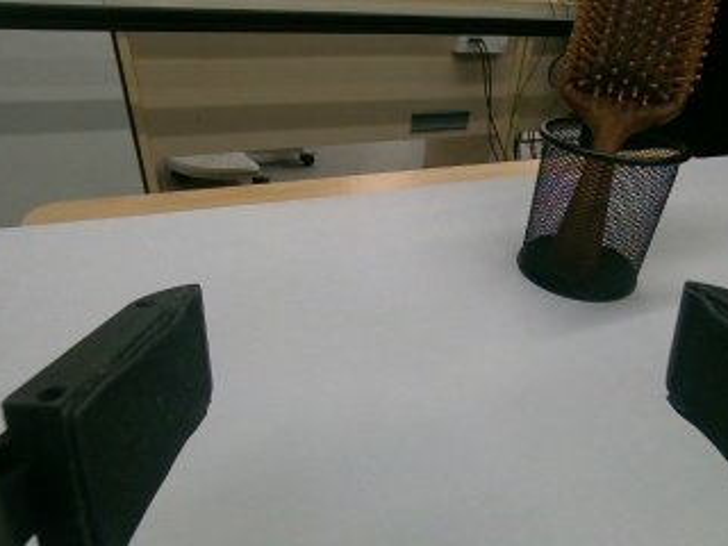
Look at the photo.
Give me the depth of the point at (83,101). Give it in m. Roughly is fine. 1.2m
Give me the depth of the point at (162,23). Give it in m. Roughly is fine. 0.9m
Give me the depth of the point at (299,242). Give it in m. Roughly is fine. 0.4m
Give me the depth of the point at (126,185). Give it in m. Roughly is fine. 1.3m
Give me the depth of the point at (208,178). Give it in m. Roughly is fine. 1.9m
